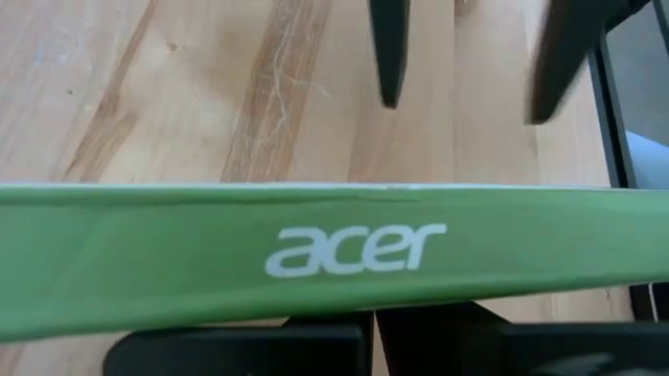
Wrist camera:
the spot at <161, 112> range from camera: 12.4 cm.
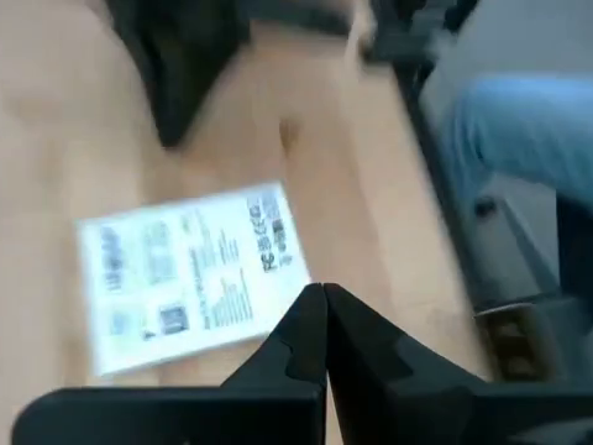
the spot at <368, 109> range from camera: 27.6 cm.
